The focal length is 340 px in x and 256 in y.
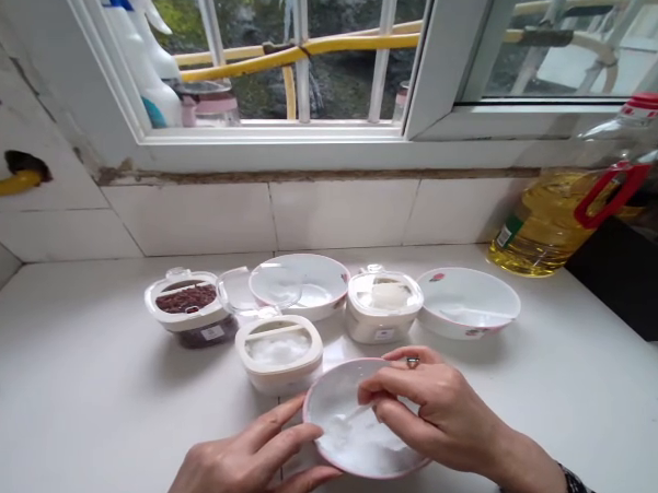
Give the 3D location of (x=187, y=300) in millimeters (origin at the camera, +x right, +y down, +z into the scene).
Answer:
(-140, 73, 339)

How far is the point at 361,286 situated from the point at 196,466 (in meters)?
0.239

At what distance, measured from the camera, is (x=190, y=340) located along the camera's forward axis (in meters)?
0.357

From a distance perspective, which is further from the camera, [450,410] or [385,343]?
[385,343]

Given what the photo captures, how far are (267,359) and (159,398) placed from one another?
0.146 meters

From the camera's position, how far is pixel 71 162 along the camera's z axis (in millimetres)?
416

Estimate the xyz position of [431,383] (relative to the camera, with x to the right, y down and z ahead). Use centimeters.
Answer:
(6.9, 12.1, 21.3)

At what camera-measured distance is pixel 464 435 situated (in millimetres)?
195

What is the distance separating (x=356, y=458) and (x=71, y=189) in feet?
1.621

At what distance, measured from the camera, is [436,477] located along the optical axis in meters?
0.249

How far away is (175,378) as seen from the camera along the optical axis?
34.2cm

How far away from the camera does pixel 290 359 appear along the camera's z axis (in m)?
0.288

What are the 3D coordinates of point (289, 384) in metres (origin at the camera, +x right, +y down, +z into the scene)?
(-0.036, 0.169, 0.296)

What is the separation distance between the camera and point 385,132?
1.594ft

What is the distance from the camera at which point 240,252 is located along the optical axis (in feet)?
1.763

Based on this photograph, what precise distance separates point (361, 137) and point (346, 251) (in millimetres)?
207

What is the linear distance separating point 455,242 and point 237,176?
0.362m

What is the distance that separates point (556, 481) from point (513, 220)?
1.342 feet

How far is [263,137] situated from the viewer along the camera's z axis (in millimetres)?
468
